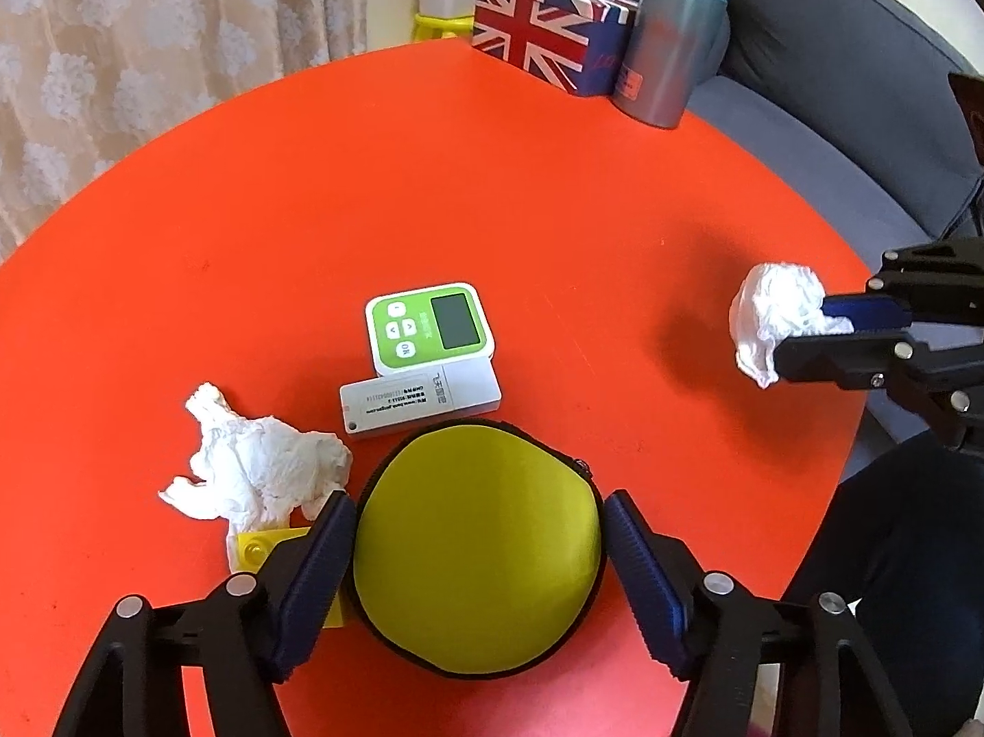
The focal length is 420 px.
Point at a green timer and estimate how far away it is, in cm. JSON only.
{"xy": [439, 324], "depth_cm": 16.5}
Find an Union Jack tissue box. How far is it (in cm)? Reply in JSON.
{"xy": [565, 40], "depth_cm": 25.6}
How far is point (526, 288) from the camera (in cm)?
18.7
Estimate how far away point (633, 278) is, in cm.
19.7
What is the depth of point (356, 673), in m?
0.11
